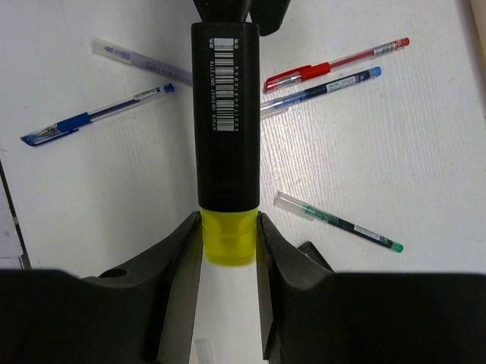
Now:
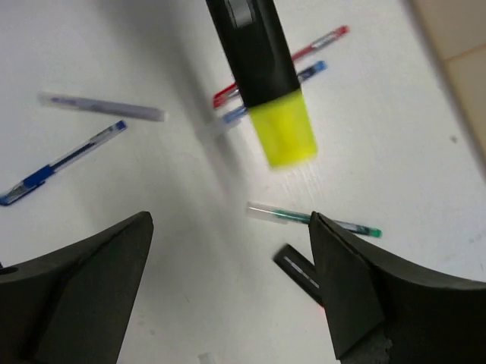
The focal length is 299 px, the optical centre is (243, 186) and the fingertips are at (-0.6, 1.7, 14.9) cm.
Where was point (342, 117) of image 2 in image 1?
[387, 127]
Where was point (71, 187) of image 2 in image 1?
[105, 140]
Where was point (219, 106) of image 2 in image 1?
[270, 90]
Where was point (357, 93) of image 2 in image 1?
[405, 106]
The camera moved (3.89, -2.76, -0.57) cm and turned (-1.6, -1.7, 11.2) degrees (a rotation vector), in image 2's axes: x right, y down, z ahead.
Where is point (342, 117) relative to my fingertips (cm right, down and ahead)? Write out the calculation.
In image 1: (387, 127)
Lens distortion: small
Corrected for the turn = (387, 127) rotated by (1.6, 1.7, -11.2) degrees = (384, 89)
Parallax in x = 384 − 342 = 42 px
Pixels from centre = 384 − 243 = 141 px
Depth = (focal length × move right − pixels from centre × move ahead) ÷ parallax = (299 × 3.89 − 141 × (-0.57)) ÷ 42 = (1163.11 − (-80.37)) ÷ 42 = 1243.48 ÷ 42 = 29.6 cm
Right of the camera = (x − centre x) × depth ÷ focal length = (342 − 243) × 29.6 ÷ 299 = 9.8 cm
Down from the camera = (y − centre y) × depth ÷ focal length = (117 − 186) × 29.6 ÷ 299 = -6.8 cm
From the fingertips = (right, down, depth) − fingertips = (9.8, -6.8, 29.6) − (-0.6, 1.7, 14.9) = (10.4, -8.5, 14.7) cm
Between the fingers? no
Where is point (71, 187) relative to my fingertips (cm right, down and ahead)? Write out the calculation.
In image 1: (105, 140)
Lens distortion: small
Corrected for the turn = (105, 140) rotated by (1.6, 1.7, -11.2) degrees = (108, 159)
Parallax in x = 108 − 71 = 37 px
Pixels from centre = 108 − 243 = -135 px
Depth = (focal length × move right − pixels from centre × move ahead) ÷ parallax = (299 × 3.89 − (-135) × (-0.57)) ÷ 37 = (1163.11 − 76.95) ÷ 37 = 1086.16 ÷ 37 = 29.4 cm
Right of the camera ≈ -17.1 cm
Down from the camera ≈ 0.1 cm
From the fingertips = (right, down, depth) − fingertips = (-17.1, 0.1, 29.4) − (-0.6, 1.7, 14.9) = (-16.5, -1.6, 14.5) cm
Between the fingers? no
